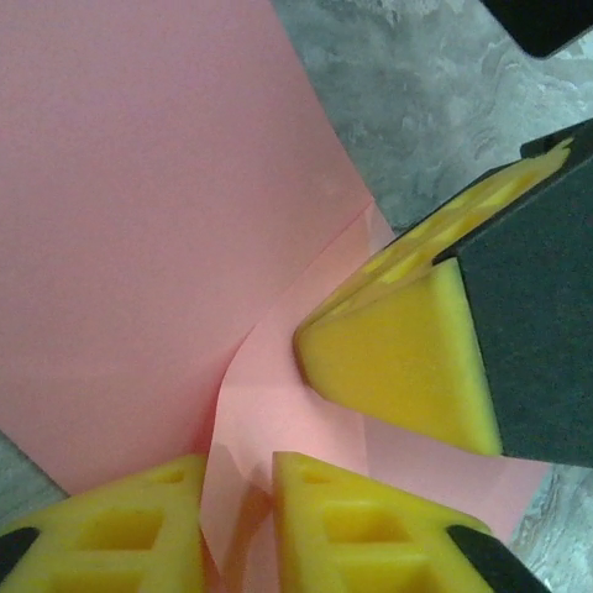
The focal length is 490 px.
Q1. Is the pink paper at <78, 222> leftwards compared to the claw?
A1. yes

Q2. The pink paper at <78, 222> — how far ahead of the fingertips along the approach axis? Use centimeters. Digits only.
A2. 1.3

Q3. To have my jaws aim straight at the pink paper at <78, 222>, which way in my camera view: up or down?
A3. up

